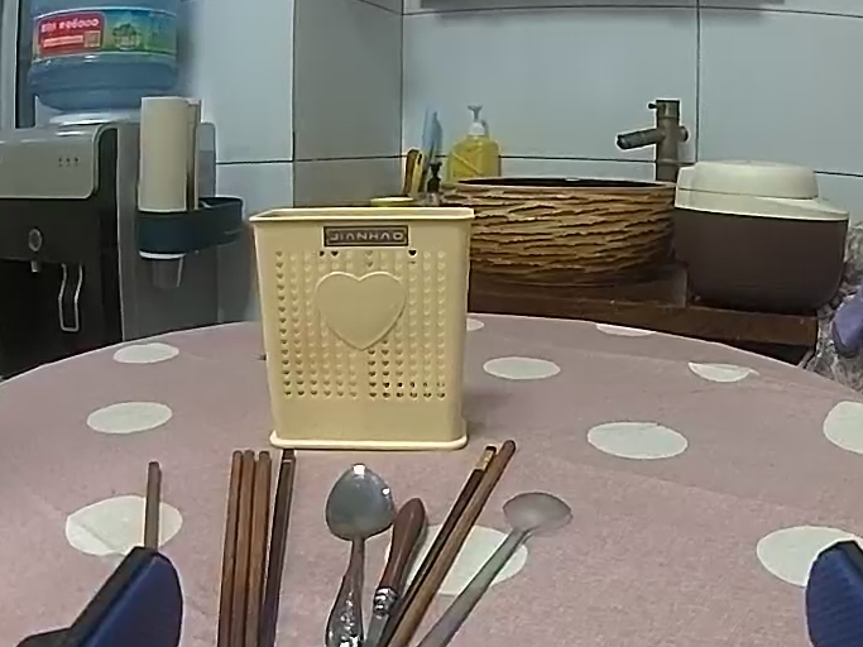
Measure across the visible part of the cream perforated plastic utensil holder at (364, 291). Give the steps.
Real size ≈ 13.2 cm
Opposite edges: (263, 329), (464, 329)
Apparent size = 464 − 263 = 201 px
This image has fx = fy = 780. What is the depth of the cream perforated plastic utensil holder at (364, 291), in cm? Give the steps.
Depth = focal length × real size / apparent size = 780 × 13.2 / 201 = 51.2 cm
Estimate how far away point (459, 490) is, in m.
0.45
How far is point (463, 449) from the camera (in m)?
0.52
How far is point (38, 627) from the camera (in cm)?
28.8
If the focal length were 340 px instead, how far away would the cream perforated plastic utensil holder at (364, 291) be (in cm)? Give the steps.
Depth = focal length × real size / apparent size = 340 × 13.2 / 201 = 22.3 cm
